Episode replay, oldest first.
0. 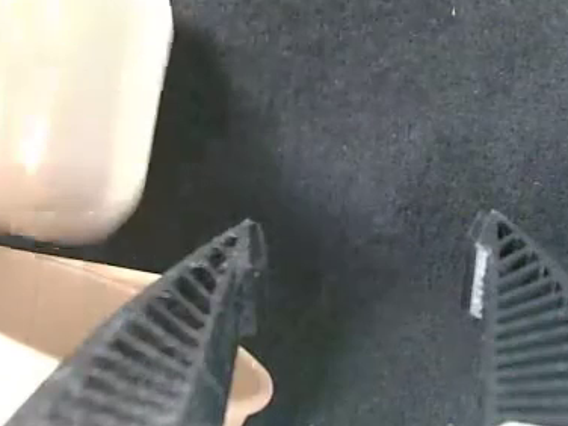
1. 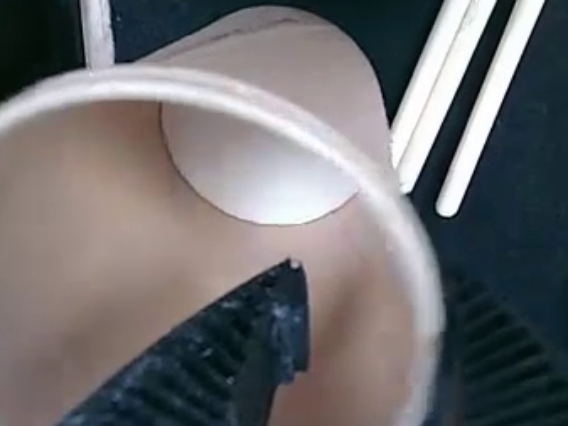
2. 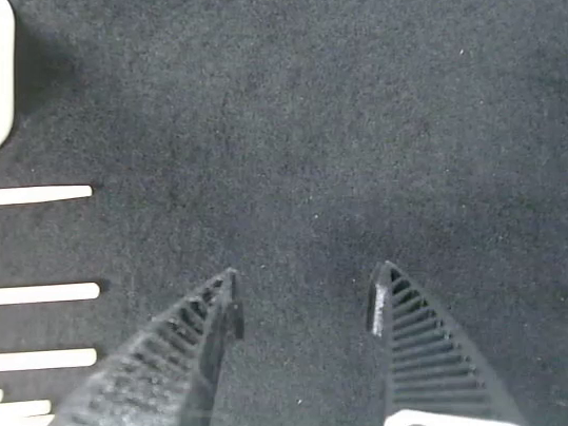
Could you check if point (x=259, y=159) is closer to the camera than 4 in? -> no
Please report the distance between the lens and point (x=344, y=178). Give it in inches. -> ~7.0 in
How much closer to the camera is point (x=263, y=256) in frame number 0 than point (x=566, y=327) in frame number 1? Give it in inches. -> 3.1 in
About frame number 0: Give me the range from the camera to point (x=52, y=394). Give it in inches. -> ~3.6 in
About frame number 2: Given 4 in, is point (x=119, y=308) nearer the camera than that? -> no
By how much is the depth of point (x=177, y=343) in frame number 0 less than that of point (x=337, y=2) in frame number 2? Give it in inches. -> 3.4 in
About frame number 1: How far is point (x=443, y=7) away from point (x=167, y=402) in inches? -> ~4.4 in
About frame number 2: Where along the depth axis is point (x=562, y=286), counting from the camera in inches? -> ~6.8 in
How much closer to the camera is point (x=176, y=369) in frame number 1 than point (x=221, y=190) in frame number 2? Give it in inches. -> 2.8 in
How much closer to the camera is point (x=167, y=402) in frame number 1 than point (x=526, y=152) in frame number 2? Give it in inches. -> 3.1 in
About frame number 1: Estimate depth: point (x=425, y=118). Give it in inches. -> ~7.2 in
